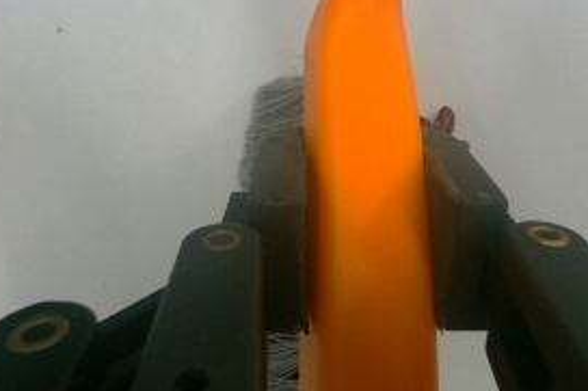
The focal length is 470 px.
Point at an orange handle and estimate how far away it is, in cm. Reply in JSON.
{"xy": [368, 370], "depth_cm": 7.9}
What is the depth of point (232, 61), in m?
0.17
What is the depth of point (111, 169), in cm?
15.4
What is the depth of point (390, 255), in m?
0.08
